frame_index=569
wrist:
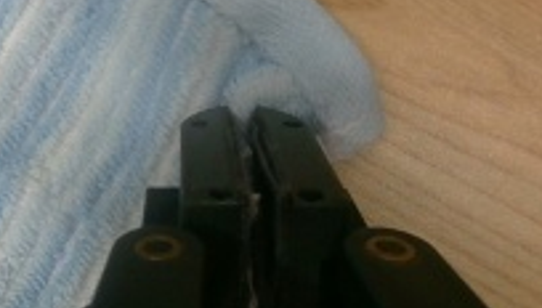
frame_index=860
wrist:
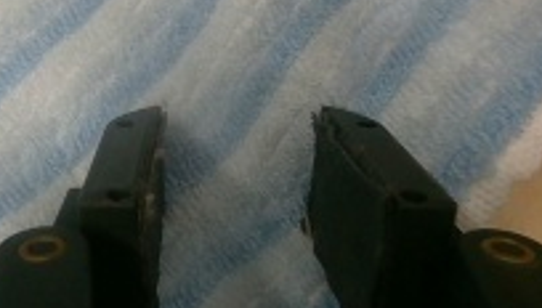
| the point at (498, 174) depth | 10 cm |
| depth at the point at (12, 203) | 10 cm |
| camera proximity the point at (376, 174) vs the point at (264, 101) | the point at (376, 174) |
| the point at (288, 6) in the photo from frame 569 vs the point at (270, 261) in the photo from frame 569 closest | the point at (270, 261) in the photo from frame 569 |
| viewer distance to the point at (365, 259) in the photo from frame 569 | 7 cm |
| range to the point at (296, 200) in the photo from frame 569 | 8 cm |
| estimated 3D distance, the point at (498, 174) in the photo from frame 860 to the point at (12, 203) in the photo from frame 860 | 8 cm |
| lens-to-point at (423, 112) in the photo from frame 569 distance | 12 cm |
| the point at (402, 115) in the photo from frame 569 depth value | 12 cm |
